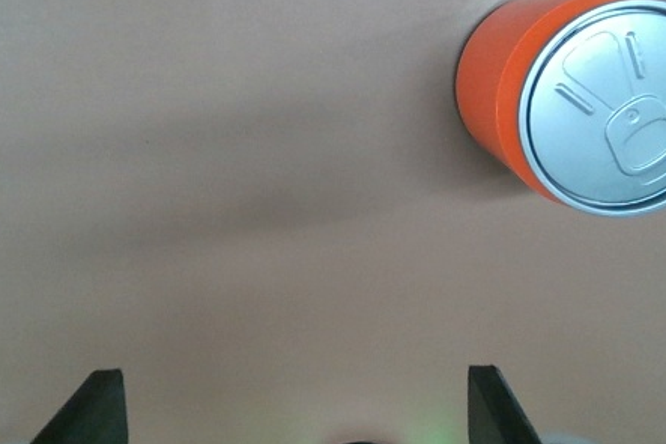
Please report the left/right offset of the grey lid from the gripper.
9.1 inches to the right

What is the remaining forward travel for the fingers to reach the grey lid?
~10.7 inches

